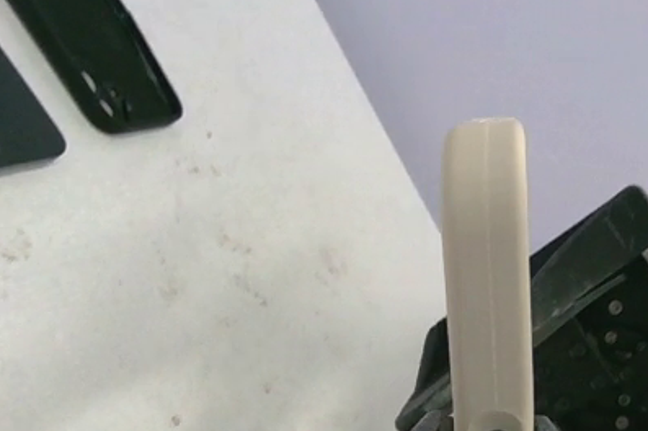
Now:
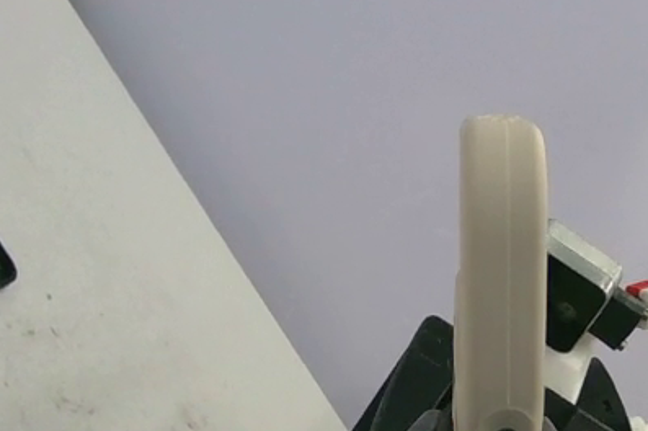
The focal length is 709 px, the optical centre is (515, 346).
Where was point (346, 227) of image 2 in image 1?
[482, 77]
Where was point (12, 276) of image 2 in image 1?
[178, 113]
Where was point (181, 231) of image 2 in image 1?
[322, 71]
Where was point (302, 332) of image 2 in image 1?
[430, 183]
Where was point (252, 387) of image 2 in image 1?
[385, 236]
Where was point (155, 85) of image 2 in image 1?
out of view
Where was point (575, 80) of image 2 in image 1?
out of view
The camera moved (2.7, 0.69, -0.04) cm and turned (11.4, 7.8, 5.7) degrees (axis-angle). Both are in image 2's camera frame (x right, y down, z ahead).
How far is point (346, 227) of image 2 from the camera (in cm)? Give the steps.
In image 1: (482, 77)
Lens distortion: small
Without the rotation = (482, 77) rotated by (-11.4, -7.8, -5.7) degrees = (369, 235)
Parallax in x = 369 - 346 = 23 px
Pixels from centre = 369 - 515 = -146 px
Depth = (focal length · move right - pixels from centre · move ahead) / parallax = (709 · 2.7 - (-146) · (-0.04)) / 23 = (1914.3 - 5.84) / 23 = 1908.46 / 23 = 83.0 cm
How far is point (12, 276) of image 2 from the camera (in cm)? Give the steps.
In image 1: (178, 113)
Lens distortion: too large to triangulate
Estimated depth ≈ 42.9 cm
